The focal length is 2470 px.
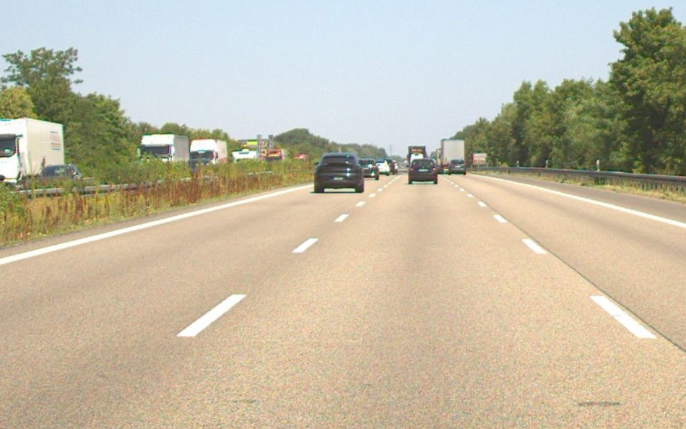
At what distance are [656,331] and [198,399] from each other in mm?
6468

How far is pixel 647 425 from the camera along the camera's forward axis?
1337cm

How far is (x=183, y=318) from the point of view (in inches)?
847

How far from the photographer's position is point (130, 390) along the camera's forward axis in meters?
15.3

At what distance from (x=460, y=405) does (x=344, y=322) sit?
656 centimetres

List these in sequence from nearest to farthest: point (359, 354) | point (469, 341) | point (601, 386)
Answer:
point (601, 386) < point (359, 354) < point (469, 341)

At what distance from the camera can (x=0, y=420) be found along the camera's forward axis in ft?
44.6

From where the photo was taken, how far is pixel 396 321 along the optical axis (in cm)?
2085

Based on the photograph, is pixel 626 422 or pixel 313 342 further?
pixel 313 342

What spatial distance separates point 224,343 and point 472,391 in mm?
4007

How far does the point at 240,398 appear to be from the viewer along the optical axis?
14793 mm

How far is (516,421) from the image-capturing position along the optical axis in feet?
44.4

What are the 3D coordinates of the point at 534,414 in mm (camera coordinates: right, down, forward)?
(1074, 1116, 13846)

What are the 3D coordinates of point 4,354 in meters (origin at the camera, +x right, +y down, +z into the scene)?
(-2.42, 0.99, 17.86)

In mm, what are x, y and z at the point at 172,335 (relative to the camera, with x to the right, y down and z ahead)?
(-1336, 943, 19537)

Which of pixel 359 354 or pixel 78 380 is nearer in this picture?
pixel 78 380

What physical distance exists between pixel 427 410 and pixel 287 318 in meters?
7.56

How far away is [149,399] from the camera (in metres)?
14.7

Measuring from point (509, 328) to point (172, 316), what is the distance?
3.13 m

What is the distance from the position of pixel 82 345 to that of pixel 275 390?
3658mm

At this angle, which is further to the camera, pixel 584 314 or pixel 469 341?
pixel 584 314

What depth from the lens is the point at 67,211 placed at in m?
46.2

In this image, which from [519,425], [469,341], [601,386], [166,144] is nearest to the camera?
[519,425]
